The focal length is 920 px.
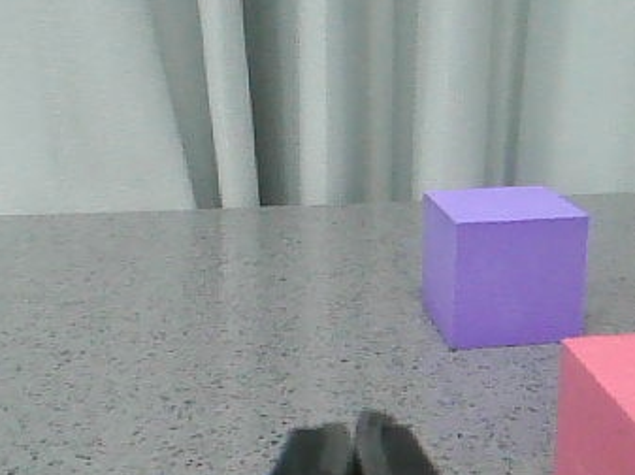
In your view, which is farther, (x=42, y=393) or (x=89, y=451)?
(x=42, y=393)

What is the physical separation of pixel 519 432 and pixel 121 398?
0.158 metres

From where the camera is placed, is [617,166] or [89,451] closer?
[89,451]

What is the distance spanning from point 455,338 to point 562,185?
32.1 cm

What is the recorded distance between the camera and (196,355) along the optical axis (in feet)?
1.354

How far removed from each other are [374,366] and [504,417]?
0.067 metres

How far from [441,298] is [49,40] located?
1.121ft

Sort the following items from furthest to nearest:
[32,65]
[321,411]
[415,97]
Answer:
1. [415,97]
2. [32,65]
3. [321,411]

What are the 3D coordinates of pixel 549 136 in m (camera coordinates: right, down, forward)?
(0.173, -0.075, 0.688)

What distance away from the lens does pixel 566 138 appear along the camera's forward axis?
682 millimetres

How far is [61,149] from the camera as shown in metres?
0.642

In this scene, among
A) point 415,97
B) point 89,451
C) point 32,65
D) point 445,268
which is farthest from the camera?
point 415,97

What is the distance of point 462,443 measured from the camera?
12.97 inches

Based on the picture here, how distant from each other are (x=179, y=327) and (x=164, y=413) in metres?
0.089

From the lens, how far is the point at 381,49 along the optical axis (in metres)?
0.666

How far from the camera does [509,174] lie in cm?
71.1

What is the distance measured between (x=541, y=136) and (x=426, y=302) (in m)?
0.282

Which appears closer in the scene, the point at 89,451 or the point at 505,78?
the point at 89,451

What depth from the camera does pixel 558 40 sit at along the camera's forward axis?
66.5cm

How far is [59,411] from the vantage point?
364mm

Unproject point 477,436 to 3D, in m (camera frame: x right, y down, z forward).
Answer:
(0.059, 0.073, 0.335)

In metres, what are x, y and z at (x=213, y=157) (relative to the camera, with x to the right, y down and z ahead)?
(-0.075, -0.058, 0.671)

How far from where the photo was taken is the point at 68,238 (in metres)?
0.589
